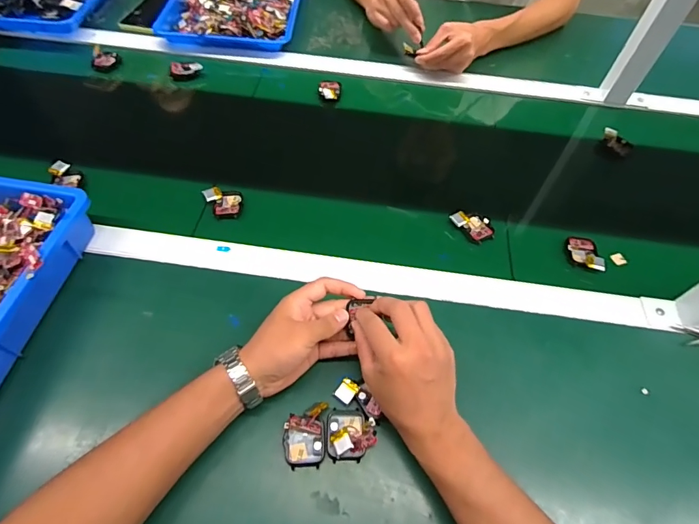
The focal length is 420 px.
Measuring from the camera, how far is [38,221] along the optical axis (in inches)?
18.34

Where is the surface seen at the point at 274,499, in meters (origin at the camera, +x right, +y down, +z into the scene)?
(-0.068, 0.215, 0.380)

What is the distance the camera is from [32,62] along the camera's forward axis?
0.764 metres

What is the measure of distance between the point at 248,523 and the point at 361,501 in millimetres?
101

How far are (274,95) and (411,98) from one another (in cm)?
25.5

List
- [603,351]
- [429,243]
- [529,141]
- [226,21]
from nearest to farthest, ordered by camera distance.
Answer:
1. [603,351]
2. [429,243]
3. [226,21]
4. [529,141]

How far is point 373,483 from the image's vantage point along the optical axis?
388mm

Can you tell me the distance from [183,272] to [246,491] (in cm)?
24.1

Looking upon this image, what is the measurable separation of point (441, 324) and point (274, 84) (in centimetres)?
50.1

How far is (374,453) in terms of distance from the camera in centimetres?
40.6

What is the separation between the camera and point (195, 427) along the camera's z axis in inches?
14.18

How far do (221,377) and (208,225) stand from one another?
0.787 feet

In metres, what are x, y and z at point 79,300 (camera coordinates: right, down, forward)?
(-0.304, 0.044, 0.474)

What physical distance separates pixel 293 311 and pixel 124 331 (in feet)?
0.658

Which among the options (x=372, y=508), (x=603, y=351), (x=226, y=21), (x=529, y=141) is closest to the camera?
(x=372, y=508)

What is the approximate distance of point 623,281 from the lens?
1.724 feet

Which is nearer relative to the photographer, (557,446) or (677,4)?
(557,446)

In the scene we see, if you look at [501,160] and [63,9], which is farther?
[501,160]

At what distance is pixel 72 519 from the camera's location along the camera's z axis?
0.306 m

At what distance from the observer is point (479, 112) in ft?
3.713

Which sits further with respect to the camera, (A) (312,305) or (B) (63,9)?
(B) (63,9)

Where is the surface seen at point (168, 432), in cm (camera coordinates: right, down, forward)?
(-15.0, 14.2, 34.9)

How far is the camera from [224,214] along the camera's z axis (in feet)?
1.792
